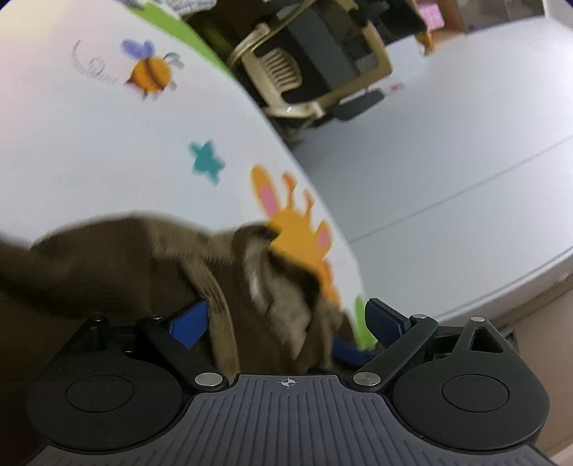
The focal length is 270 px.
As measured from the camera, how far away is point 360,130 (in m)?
1.178

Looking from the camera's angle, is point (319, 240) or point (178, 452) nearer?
point (178, 452)

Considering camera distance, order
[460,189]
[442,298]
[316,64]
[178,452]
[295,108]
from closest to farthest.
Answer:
[178,452]
[442,298]
[460,189]
[295,108]
[316,64]

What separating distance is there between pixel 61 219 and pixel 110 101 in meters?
0.096

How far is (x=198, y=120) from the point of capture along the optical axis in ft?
0.726

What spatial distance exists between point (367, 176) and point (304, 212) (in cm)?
78.0

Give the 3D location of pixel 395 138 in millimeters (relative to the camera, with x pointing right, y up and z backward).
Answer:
(454, 421, -1031)

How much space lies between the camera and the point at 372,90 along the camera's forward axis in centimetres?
86.4

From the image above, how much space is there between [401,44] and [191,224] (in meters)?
1.459

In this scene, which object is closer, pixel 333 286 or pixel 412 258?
pixel 333 286

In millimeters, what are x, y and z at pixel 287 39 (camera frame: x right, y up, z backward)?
(-8, 778, -849)

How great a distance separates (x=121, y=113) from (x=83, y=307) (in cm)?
13.2

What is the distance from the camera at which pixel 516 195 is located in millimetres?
631

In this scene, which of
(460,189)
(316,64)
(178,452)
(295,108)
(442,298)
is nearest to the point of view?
(178,452)

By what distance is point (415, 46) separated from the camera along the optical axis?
103.8cm

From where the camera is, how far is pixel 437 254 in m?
0.743

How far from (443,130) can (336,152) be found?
512 millimetres

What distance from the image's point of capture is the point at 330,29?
84.9cm

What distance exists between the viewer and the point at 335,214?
3.460 feet

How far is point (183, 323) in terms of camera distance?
0.337 ft

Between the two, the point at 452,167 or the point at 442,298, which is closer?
the point at 442,298

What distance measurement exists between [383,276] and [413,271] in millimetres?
103

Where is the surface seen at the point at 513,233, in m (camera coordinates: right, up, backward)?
(0.684, 0.011, -0.604)
